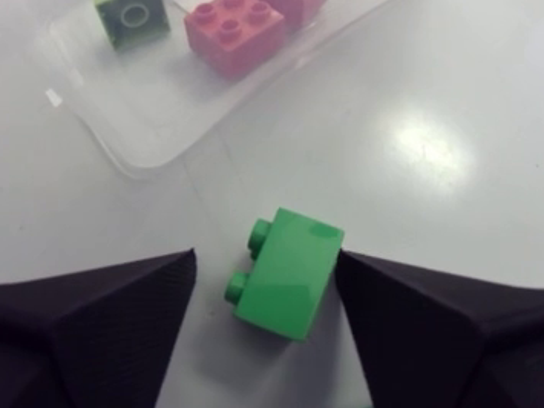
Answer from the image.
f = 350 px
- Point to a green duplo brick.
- (x=287, y=278)
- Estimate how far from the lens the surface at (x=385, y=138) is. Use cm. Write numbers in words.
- Fourteen centimetres
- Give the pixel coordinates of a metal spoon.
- Not in the image
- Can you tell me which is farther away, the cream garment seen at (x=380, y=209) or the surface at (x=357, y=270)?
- Not in the image
